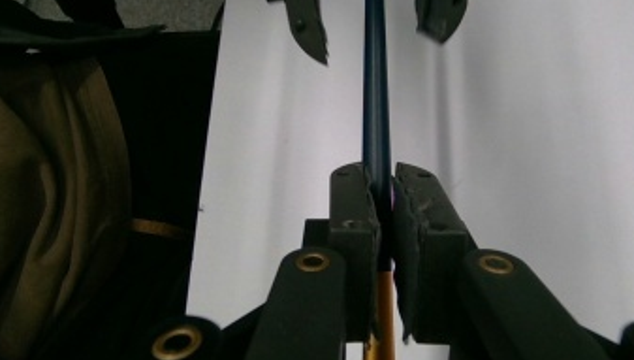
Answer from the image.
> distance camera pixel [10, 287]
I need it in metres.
0.28 metres
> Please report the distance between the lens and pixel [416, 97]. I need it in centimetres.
23 centimetres
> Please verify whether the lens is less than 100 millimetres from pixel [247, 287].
nope
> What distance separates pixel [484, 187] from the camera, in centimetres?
21 centimetres
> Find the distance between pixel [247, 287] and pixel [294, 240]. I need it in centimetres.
3 centimetres
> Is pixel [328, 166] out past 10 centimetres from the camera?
yep
